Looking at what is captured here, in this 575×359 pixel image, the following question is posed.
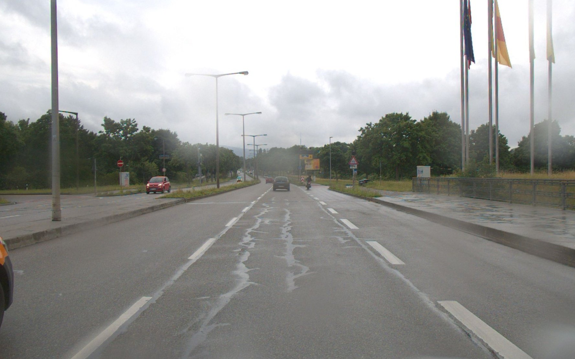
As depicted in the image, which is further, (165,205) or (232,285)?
(165,205)

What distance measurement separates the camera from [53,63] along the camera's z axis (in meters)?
13.4

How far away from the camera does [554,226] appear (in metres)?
13.1

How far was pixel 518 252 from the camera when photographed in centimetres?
1034

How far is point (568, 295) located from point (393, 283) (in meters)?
2.24

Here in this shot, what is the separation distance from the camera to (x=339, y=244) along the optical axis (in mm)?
11595

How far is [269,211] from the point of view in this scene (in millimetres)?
20917

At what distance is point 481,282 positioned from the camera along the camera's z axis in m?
7.60

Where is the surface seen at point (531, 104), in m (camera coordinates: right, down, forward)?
(22.35, -6.54, 47.73)

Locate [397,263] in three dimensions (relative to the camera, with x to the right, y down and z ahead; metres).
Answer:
(1.95, 1.41, 9.24)

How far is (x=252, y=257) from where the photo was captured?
9.64 metres

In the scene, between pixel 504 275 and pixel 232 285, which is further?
pixel 504 275

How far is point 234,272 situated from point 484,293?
3.61m

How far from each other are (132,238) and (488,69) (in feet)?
145

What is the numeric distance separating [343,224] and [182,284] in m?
9.38

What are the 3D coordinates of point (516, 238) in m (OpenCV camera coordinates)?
(5.32, 1.31, 12.07)

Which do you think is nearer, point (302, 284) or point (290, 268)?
point (302, 284)

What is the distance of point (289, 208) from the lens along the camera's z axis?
2301 centimetres

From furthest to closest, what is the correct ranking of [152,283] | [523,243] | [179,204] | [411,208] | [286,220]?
[179,204] → [411,208] → [286,220] → [523,243] → [152,283]

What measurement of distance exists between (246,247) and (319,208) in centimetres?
1271

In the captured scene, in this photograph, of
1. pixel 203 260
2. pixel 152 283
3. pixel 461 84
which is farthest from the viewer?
pixel 461 84

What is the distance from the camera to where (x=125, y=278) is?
7.54 meters

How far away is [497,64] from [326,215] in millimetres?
44024
